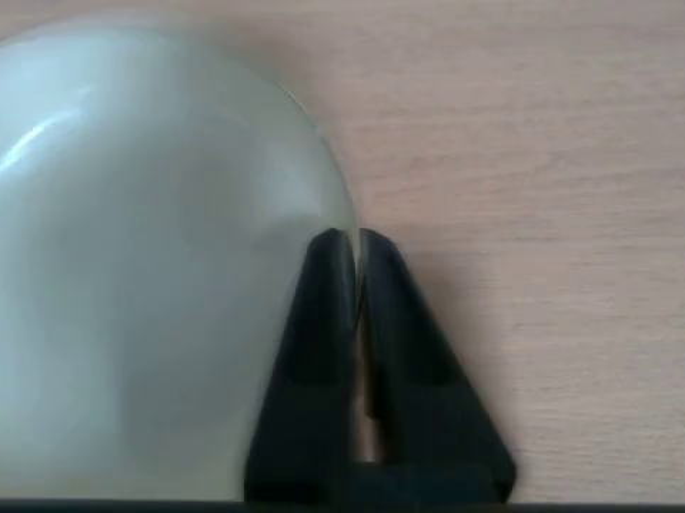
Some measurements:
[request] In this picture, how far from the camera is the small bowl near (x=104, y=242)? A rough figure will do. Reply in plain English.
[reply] About 15 cm from the camera.
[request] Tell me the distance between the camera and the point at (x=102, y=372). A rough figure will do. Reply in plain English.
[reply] The point at (x=102, y=372) sits about 14 cm away.
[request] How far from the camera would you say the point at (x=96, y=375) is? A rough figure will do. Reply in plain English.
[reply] The depth is 14 cm.
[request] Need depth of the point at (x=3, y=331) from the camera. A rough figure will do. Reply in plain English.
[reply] Looks like 15 cm.
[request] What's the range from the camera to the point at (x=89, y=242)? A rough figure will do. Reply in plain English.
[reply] The camera is 15 cm from the point at (x=89, y=242).
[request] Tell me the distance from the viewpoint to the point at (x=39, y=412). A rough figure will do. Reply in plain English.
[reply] It's about 14 cm away.
